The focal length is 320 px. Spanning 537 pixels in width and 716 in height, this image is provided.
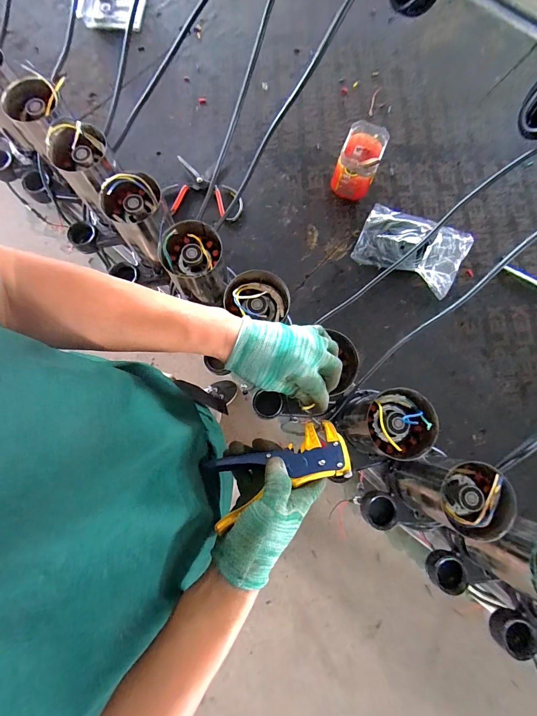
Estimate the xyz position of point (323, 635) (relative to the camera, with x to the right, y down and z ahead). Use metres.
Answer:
(0.204, 1.027, 1.200)

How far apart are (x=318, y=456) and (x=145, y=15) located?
106.8 centimetres

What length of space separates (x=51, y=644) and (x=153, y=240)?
1.642ft

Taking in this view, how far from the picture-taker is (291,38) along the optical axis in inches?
30.24

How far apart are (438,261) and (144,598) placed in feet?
2.227

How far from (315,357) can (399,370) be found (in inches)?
12.38

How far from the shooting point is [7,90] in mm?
529

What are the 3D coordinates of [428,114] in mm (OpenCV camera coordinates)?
(360, -548, 730)

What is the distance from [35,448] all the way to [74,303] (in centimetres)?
17.6

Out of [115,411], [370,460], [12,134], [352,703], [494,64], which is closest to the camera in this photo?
[115,411]

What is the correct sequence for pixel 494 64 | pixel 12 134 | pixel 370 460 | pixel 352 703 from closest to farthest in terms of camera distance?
pixel 370 460 < pixel 12 134 < pixel 494 64 < pixel 352 703

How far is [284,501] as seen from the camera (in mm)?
323

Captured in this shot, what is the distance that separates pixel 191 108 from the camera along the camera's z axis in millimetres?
745

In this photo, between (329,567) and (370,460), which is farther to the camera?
(329,567)

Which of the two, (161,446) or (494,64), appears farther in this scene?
(494,64)

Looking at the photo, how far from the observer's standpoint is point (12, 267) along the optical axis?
1.006 feet

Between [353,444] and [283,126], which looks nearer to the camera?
[353,444]

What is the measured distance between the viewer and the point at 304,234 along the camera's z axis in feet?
2.218

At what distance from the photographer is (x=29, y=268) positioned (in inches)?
12.30

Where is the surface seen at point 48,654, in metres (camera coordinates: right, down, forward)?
(-0.112, 0.151, 0.165)

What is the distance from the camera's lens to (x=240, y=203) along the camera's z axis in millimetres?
656

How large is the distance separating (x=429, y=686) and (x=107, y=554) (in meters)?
1.615

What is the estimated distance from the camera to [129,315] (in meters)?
0.343
